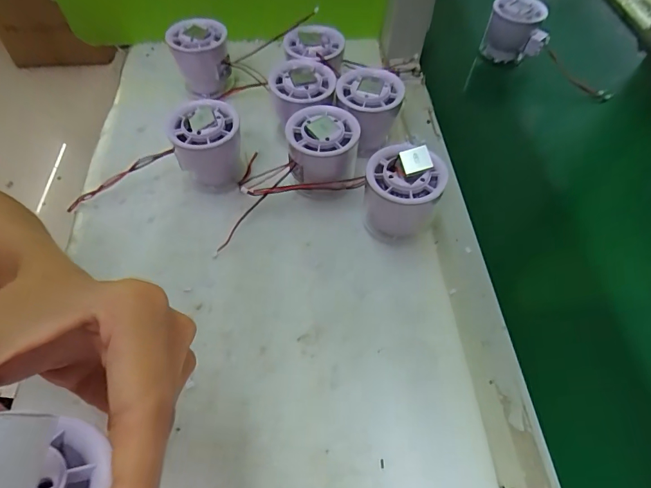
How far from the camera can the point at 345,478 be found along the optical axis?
0.226 metres

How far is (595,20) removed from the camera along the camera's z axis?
1183 mm

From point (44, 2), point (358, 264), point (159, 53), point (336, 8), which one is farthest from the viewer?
point (44, 2)

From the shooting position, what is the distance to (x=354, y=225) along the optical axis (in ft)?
1.087

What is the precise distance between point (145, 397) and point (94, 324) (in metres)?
0.036

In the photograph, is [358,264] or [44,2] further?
[44,2]

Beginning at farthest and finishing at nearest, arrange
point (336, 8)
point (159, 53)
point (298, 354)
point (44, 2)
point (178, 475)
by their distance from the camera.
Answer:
point (44, 2), point (159, 53), point (336, 8), point (298, 354), point (178, 475)

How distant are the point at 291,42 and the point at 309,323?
0.921 ft

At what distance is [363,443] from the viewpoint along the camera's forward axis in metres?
0.238

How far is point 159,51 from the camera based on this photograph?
484mm

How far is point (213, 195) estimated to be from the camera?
1.168 feet

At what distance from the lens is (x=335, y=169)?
33.3 centimetres

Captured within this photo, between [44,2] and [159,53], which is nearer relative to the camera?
[159,53]

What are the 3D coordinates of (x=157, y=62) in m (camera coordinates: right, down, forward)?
(-0.194, -0.208, 0.483)

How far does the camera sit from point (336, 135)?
32.4cm

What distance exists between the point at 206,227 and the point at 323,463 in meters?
0.202

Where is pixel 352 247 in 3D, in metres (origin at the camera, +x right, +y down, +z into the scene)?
(0.021, 0.004, 0.319)

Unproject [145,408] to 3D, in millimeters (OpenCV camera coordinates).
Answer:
(-52, 47, 111)

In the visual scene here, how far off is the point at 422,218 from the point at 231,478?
232 millimetres

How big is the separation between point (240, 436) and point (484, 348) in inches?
6.97

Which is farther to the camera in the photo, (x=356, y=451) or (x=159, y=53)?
(x=159, y=53)

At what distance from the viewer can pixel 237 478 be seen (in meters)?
0.224

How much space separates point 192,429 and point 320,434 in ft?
0.257
